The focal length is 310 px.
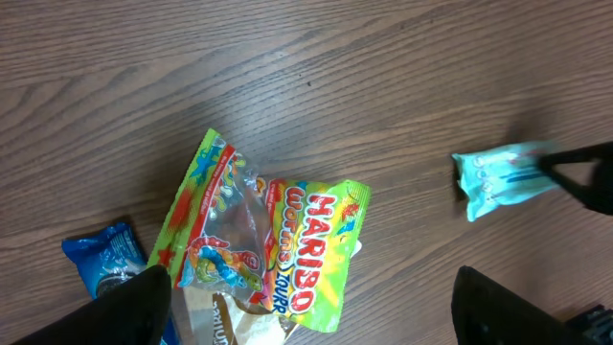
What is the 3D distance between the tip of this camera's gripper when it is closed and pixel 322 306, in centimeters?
20.9

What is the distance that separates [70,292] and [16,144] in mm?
147

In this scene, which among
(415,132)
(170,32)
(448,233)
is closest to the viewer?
(170,32)

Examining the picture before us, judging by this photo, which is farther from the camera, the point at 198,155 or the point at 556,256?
the point at 556,256

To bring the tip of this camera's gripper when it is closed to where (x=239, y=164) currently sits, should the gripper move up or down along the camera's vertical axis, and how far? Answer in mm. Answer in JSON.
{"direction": "up", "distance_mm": 42}

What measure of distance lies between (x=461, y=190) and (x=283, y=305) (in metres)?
0.272

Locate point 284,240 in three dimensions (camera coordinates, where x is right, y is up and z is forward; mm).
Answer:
(-19, -57, 268)

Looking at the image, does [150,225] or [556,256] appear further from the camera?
[556,256]

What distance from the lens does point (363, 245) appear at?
0.375 meters

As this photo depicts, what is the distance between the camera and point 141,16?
0.939ft

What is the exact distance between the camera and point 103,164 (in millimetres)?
293

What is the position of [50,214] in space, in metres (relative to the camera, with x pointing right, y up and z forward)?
(-0.240, -0.038, 0.287)

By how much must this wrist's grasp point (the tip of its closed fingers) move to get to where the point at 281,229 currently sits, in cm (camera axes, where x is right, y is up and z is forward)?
(-2.2, -1.4, 17.3)

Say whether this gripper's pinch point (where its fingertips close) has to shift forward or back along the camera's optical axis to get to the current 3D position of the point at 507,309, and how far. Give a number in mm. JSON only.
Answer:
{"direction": "back", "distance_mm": 27}

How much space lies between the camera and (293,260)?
0.272 meters

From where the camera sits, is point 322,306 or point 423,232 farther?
point 423,232

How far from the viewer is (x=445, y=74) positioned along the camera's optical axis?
1.227 feet

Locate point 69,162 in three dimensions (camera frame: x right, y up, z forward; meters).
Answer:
(-0.221, 0.010, 0.286)

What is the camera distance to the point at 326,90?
33.9 cm

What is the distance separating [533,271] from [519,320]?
0.495 metres

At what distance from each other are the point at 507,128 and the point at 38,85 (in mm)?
519

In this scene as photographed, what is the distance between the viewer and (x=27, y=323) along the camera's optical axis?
0.963 feet

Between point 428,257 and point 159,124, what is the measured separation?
0.353 meters

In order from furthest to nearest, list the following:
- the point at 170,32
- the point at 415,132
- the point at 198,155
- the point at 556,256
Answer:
the point at 556,256, the point at 415,132, the point at 170,32, the point at 198,155

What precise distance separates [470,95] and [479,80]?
0.022 meters

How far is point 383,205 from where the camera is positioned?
0.375 metres

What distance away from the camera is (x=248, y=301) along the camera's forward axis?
0.277 metres
